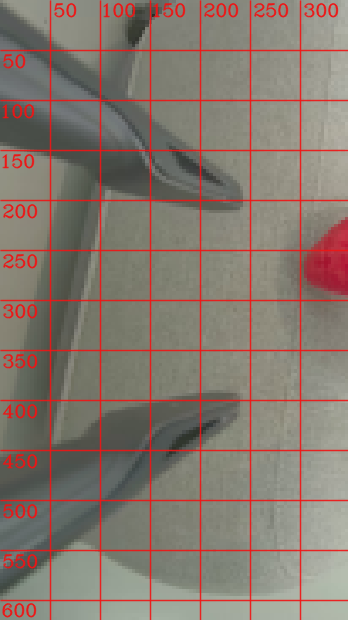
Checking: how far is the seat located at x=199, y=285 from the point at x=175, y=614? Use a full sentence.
The real-world distance between the seat located at x=199, y=285 and the point at x=175, y=614 is approximately 58.0 centimetres.
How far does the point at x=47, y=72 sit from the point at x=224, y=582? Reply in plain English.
Straight-line distance, the point at x=224, y=582 to the point at x=47, y=72: 35.7 centimetres.
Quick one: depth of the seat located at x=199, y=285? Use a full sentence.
The camera is separated from the seat located at x=199, y=285 by 34.5 centimetres.
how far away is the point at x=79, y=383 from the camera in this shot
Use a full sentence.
Measured from the camera, the point at x=79, y=383 is 42.4 centimetres away.
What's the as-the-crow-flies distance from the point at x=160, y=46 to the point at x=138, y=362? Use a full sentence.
The distance separating the point at x=160, y=46 and the point at x=138, y=362 is roughly 31.4 centimetres.
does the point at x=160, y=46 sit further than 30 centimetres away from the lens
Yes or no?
yes
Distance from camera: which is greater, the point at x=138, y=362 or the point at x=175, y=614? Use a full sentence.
Between the point at x=138, y=362 and the point at x=175, y=614, the object deeper in the scene is the point at x=175, y=614.
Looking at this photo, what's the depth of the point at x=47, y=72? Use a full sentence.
The photo places the point at x=47, y=72 at a depth of 6.3 centimetres.
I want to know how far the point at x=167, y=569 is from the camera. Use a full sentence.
From the lens, the point at x=167, y=569 is about 34.9 centimetres away.
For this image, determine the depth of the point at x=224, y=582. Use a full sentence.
The point at x=224, y=582 appears at a camera distance of 33.3 centimetres.
